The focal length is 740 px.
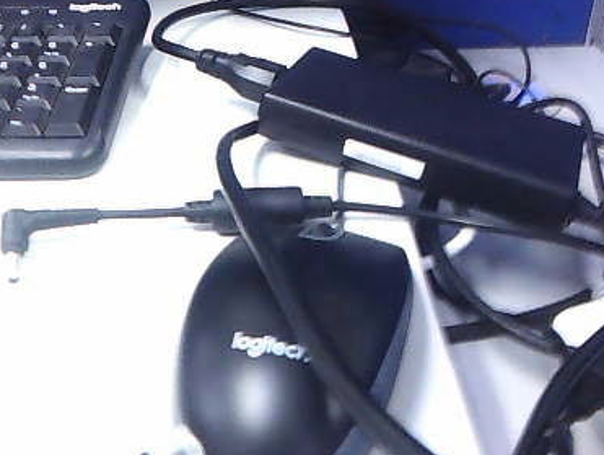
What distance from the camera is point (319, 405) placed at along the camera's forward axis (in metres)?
0.179

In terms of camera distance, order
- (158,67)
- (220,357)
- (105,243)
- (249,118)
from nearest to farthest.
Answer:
(220,357), (105,243), (249,118), (158,67)

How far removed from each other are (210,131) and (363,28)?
0.222 meters

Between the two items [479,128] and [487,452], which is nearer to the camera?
[487,452]

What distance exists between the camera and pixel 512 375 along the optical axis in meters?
0.306

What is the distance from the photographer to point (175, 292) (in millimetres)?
253

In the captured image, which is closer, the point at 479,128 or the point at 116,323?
the point at 116,323

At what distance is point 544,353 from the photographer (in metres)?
0.290

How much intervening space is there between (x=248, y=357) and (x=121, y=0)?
0.285 meters

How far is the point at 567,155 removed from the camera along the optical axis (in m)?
0.311

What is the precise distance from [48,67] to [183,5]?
0.574 feet

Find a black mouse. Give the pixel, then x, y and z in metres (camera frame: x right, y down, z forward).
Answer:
(292,353), at (-0.003, 0.031, 0.185)

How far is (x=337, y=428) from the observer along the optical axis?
0.180 metres

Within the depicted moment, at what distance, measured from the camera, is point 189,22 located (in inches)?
18.25

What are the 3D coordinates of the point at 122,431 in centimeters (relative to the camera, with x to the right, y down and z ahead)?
(-5.0, 5.7, 20.8)

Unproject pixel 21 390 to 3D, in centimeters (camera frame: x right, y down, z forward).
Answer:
(-8.3, 4.9, 21.8)

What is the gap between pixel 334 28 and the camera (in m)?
0.463

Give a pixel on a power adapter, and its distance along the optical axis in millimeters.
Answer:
(422, 132), 306 millimeters

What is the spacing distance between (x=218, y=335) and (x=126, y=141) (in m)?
0.172
